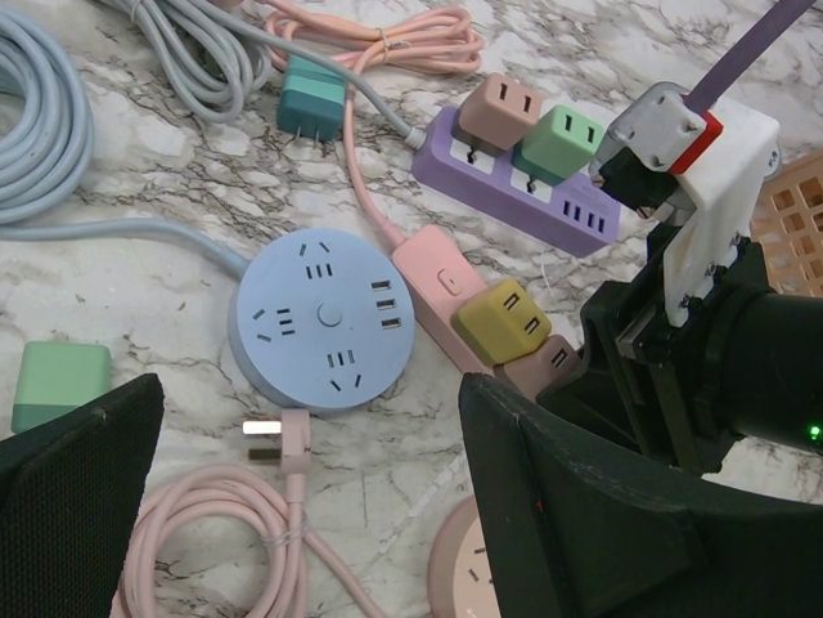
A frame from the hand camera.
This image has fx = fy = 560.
which way from the gripper is the purple power strip in the image, left or right?
right

Give the sideways direction in the photo in which the yellow plug must be moved to align with the gripper.
left

Tell me whether the round blue socket needs to go down or up in the image to reach the purple power strip.
up

To get the purple power strip over to the round blue socket, would it have to go right or left in the image?
left

The yellow plug doesn't move. Which direction in the frame, up or down, does the purple power strip have to travel to reach it?
down

Moving 0.059 meters along the pointing direction, do the gripper's fingertips undershoot the round blue socket? Return a boolean.
true

Would advancing the gripper 0.3 meters along its pointing direction carry the fingertips beyond the point level with the yellow plug? Return a boolean.
true

